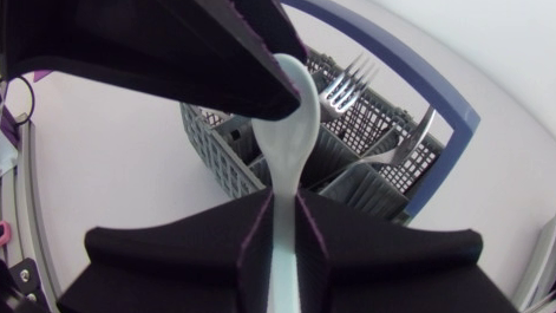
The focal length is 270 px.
- What depth would a depth sensor at the camera report for the spot at <63, 151>? Round it.
- The depth is 32 centimeters.
- How much is the distance from the spot at <410, 278> to the spot at <337, 38>? Round it.
- Straight line: 55 centimeters.
- The spot at <484, 1> or the spot at <516, 176>, farther from camera?
- The spot at <484, 1> is farther.
- For my depth test, please say which of the spot at <410, 278> and the spot at <211, 138> is the farther object.
- It's the spot at <211, 138>.
